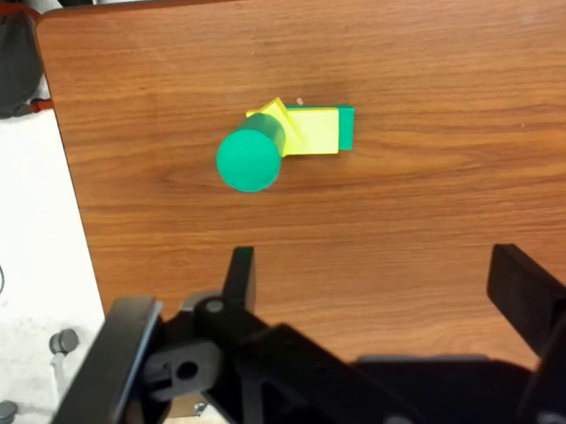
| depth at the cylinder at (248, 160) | 21.6cm |
